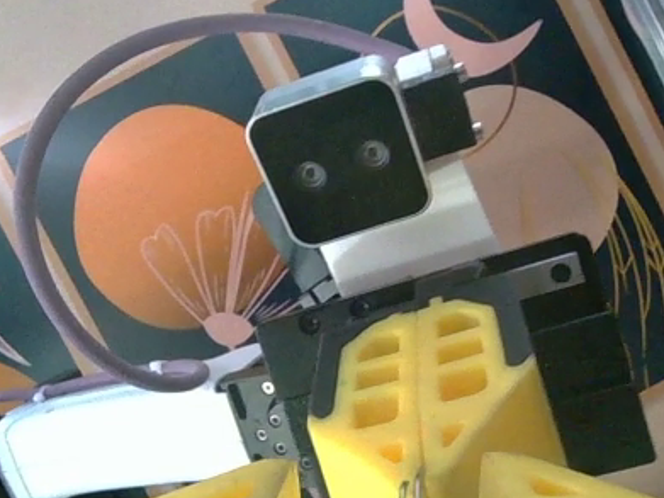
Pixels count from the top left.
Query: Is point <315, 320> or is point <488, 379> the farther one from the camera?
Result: point <315, 320>
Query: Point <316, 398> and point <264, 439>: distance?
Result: 16.1 cm
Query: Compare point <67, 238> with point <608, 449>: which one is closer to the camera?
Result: point <608, 449>
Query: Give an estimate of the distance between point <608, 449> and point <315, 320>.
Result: 9.1 cm
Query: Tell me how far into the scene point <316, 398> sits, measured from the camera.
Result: 15.2 cm
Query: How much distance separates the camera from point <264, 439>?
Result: 30.3 cm
